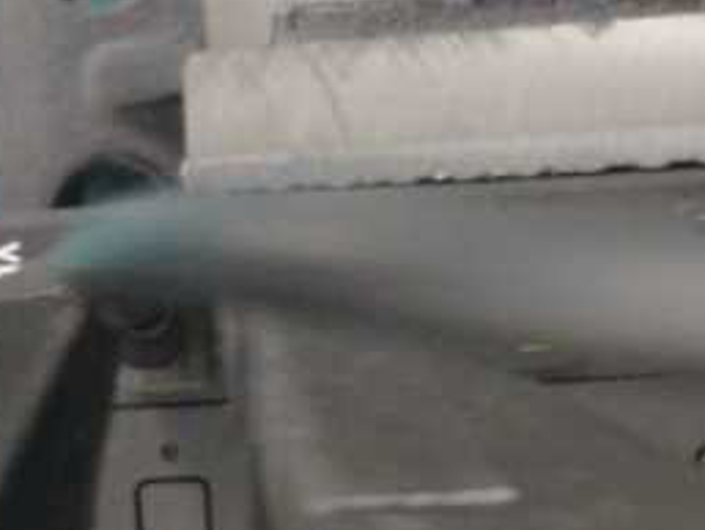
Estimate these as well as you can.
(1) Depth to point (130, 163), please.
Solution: 244 millimetres
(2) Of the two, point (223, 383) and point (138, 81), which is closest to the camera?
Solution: point (223, 383)
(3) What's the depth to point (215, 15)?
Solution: 226 millimetres
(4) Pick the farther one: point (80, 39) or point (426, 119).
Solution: point (80, 39)
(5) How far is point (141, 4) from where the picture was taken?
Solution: 246 millimetres
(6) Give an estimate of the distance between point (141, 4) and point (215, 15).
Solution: 23 millimetres
